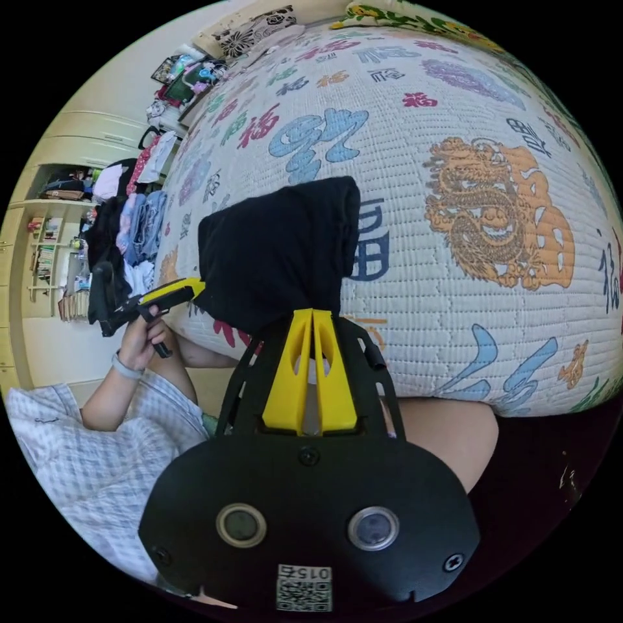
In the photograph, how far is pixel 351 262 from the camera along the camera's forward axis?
0.157m

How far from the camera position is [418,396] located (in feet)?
0.453

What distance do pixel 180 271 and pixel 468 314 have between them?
0.507 metres

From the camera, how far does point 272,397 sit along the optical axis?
0.067 meters

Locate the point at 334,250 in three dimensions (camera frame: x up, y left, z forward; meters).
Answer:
(0.060, -0.019, 0.157)

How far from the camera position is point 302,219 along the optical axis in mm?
162

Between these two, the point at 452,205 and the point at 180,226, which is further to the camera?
the point at 180,226

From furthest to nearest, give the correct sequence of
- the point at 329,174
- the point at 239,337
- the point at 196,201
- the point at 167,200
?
the point at 167,200, the point at 196,201, the point at 239,337, the point at 329,174

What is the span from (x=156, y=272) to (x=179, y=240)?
23.1 cm

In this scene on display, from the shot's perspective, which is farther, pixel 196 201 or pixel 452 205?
pixel 196 201

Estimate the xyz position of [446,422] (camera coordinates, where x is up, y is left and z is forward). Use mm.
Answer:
(-90, -114, 114)

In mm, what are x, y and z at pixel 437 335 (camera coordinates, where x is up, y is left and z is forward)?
(-14, -98, 122)

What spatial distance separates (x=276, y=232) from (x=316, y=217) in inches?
1.71

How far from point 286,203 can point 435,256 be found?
0.148 meters

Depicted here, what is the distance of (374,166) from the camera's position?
141 mm

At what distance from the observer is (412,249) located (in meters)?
0.132

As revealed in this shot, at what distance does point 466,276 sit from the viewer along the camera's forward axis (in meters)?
0.111

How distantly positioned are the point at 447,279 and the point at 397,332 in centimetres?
6.0

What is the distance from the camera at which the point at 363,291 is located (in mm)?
154

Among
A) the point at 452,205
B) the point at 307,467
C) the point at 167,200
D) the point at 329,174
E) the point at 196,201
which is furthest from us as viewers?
the point at 167,200

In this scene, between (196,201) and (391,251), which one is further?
(196,201)

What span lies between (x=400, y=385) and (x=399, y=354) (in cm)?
3.0

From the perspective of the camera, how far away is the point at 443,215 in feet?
0.380
